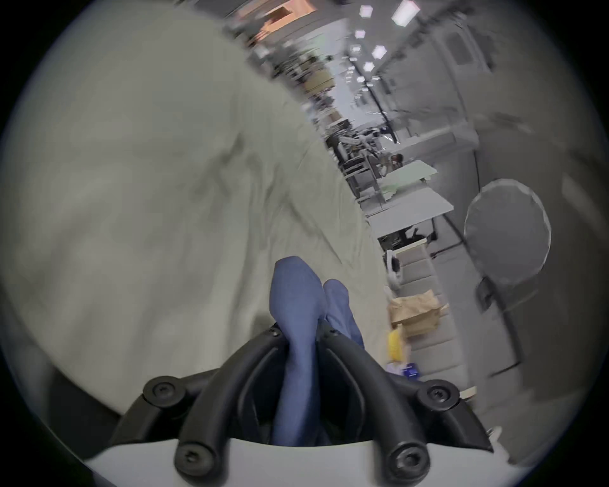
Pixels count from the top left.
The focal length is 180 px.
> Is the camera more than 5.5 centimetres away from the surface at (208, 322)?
Yes.
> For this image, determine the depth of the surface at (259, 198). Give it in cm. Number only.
23.7
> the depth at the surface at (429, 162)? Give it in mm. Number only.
4973
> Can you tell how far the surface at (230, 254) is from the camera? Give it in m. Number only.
0.167
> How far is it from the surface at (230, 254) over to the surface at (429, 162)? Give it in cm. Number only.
723.2
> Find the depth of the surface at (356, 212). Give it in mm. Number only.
939
